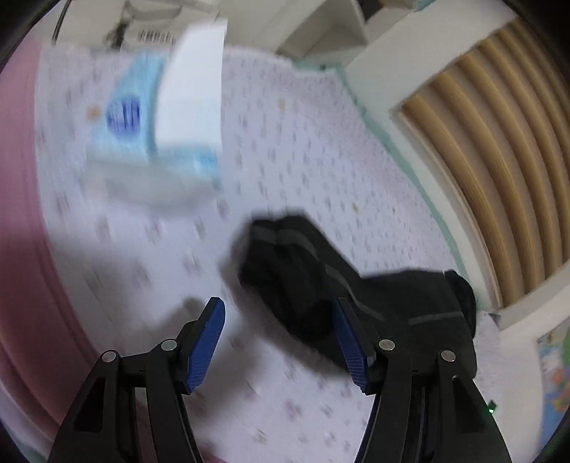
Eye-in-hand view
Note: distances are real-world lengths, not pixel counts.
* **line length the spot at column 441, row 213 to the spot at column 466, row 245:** 221 mm
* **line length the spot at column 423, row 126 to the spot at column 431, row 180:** 242 mm
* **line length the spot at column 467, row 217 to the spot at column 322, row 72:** 915 mm
